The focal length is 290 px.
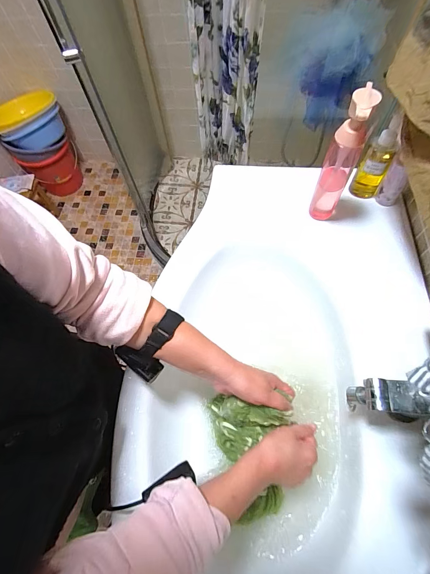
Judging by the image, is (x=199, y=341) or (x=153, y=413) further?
(x=153, y=413)

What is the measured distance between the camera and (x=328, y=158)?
51.6 centimetres

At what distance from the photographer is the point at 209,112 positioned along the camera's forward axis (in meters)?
0.626

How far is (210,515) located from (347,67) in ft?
2.652

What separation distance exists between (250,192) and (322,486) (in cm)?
57.6

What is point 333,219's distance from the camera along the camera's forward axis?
0.623m

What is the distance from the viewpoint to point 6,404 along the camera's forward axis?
22.3 centimetres

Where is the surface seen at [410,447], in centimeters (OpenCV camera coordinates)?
(28.1, 23.1, 41.0)

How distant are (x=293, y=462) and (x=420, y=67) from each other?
558mm

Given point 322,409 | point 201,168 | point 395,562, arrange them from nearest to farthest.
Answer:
1. point 395,562
2. point 322,409
3. point 201,168

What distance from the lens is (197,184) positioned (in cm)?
197.0

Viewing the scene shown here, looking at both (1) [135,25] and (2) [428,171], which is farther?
(1) [135,25]

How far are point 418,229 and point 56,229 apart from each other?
2.052 feet

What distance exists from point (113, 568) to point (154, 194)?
1.839m

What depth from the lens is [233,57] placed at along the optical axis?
20.78 inches

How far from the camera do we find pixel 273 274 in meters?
0.584

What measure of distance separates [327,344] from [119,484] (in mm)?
433

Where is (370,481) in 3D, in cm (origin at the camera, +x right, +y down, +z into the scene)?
(23.2, 28.9, 42.5)

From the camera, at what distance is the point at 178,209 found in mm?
1816

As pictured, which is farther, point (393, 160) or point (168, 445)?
point (393, 160)

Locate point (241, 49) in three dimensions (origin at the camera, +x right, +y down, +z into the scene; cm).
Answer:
(4.8, -42.8, 51.5)

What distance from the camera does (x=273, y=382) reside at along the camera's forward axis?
1.355 ft

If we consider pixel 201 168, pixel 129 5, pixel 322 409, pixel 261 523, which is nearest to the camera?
pixel 261 523
